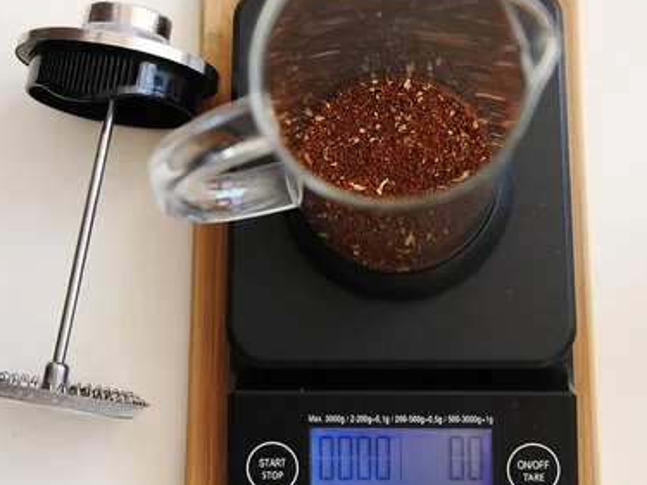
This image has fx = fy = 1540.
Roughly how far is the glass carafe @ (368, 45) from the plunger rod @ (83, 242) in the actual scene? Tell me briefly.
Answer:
~12.1 centimeters
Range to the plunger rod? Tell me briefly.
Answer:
Maybe 53.9 centimeters.
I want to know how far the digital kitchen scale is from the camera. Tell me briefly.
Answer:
That's 53.9 centimeters.
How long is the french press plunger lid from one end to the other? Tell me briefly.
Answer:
It comes to about 13.9 centimeters.
